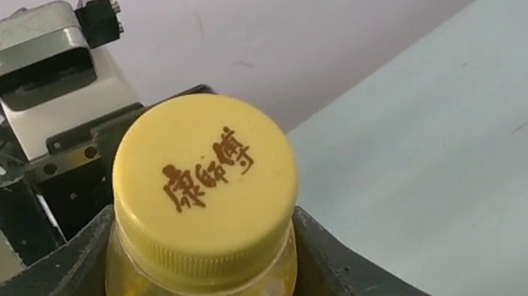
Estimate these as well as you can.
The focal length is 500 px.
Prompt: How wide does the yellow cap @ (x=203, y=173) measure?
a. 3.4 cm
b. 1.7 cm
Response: a

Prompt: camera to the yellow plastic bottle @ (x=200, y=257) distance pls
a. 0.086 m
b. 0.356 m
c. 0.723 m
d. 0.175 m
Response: a

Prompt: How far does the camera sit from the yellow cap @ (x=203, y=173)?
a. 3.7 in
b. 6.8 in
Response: a

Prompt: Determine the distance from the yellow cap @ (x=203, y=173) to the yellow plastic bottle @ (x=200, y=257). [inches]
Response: 0.6 in

